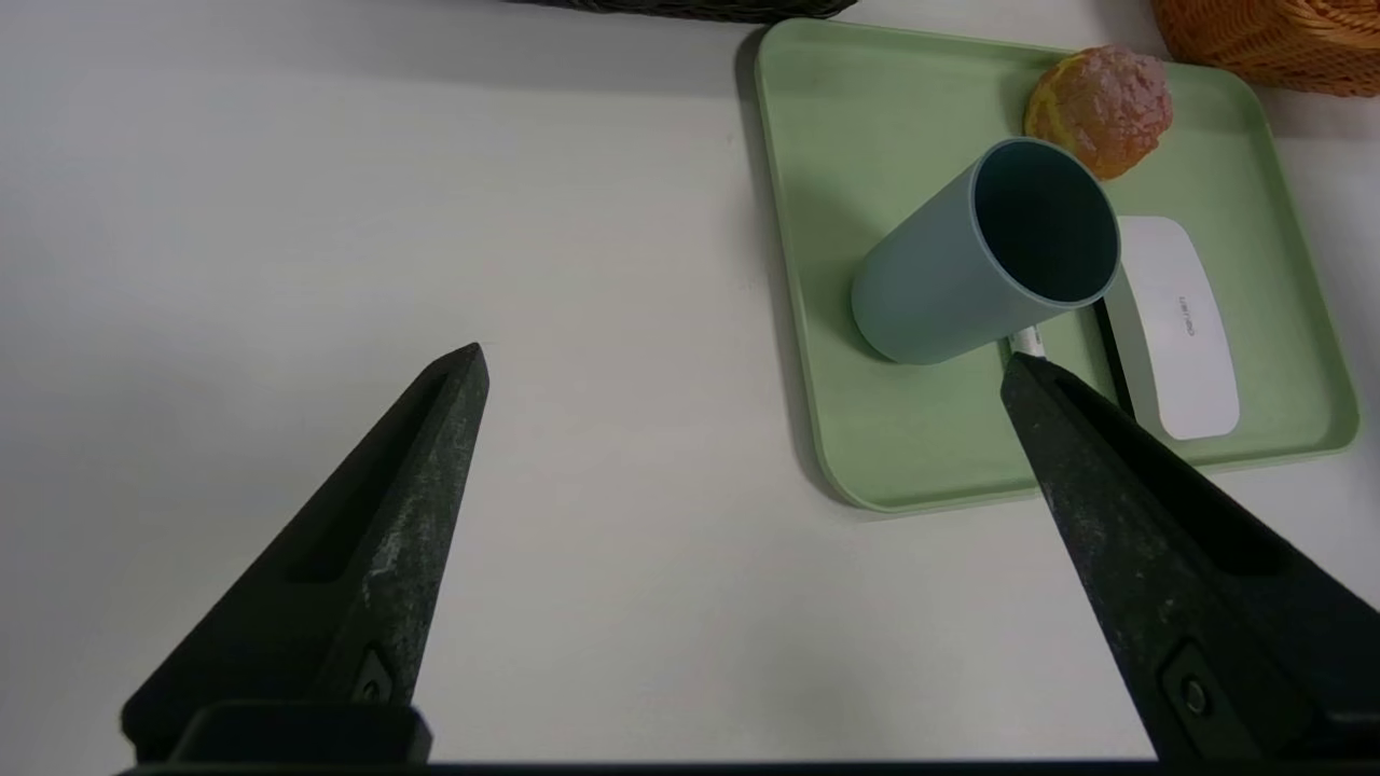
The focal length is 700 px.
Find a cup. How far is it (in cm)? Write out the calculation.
Pixel: (970, 269)
Edge pixels: (950, 183), (1012, 334)
Apparent span = √((1012 - 950)² + (334 - 183)²) = 163 px
Actual span ≈ 6.7 cm
Distance from the camera = focal length · actual span / apparent span = 700 · 6.7 / 163 = 28.8 cm
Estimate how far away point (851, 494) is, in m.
0.319
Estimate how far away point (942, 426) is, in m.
0.354
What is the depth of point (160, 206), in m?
0.277
